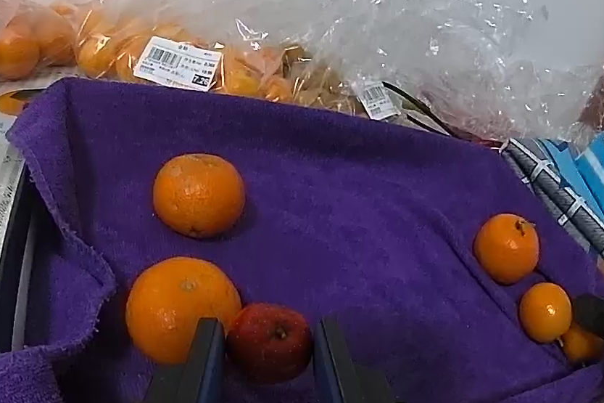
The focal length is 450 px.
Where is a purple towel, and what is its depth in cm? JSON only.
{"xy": [347, 193], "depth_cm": 27.2}
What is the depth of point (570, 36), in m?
0.483
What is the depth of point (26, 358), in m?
0.096
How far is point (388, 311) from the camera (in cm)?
20.4
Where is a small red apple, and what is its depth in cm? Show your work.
Position in the image: (267, 342)
Opposite edges: (263, 383), (275, 304)
Span in the image = √((275 − 263)² + (383 − 304)²) = 80 px
Actual span ≈ 2.2 cm
Distance from the camera = focal length × actual span / span in the image = 450 × 2.2 / 80 = 12.4 cm
